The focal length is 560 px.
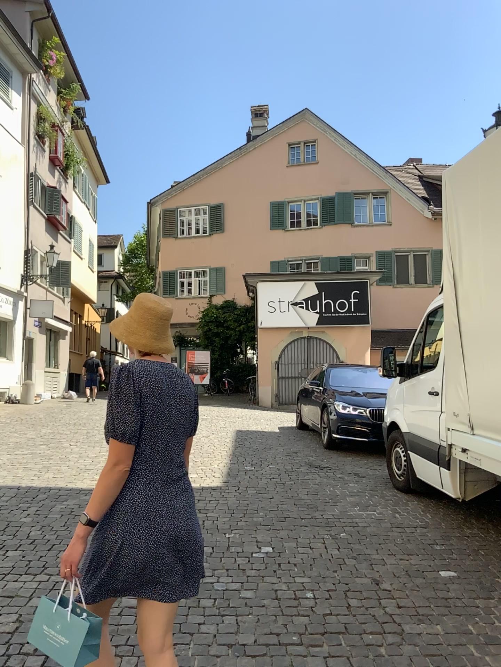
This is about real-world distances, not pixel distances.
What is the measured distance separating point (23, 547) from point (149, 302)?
283cm

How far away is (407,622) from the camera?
10.6ft

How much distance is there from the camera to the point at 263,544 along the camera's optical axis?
436 centimetres

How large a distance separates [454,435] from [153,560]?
3.31m

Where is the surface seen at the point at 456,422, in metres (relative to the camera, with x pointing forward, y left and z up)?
(4.51, -1.66, -0.73)

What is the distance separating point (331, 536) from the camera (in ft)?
14.9

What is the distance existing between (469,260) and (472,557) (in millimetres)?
2277

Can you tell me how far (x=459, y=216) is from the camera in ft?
14.5

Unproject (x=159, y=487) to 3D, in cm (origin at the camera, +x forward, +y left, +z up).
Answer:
(193, 32, -54)

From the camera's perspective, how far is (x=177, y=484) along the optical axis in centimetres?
202

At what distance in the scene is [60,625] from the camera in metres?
1.80

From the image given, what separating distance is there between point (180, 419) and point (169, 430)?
0.22 ft

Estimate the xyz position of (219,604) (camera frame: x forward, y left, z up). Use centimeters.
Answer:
(339, 20, -166)

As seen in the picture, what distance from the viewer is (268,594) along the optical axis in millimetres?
3545

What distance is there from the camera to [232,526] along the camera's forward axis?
4742 mm

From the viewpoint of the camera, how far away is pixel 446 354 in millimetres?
4645

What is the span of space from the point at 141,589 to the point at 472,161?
3898 millimetres
